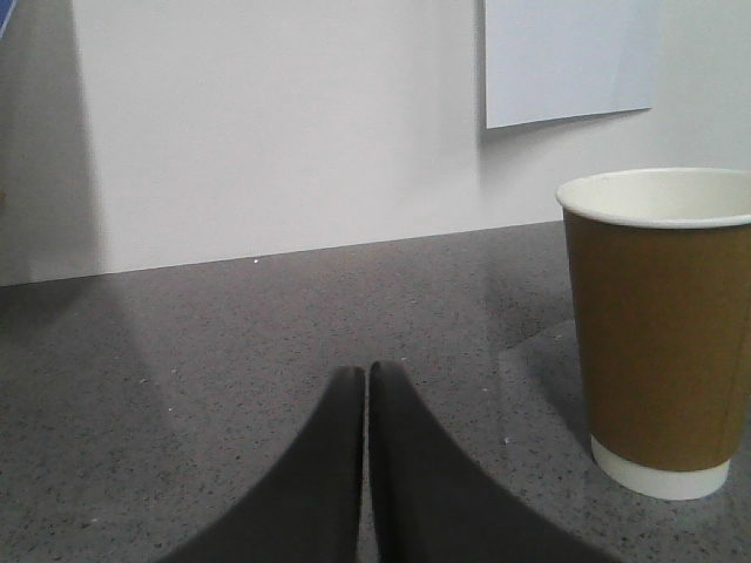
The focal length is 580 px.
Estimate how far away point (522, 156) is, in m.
0.63
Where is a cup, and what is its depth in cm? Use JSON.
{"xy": [658, 327], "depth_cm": 22.2}
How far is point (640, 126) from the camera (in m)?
0.62
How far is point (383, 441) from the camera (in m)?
0.09
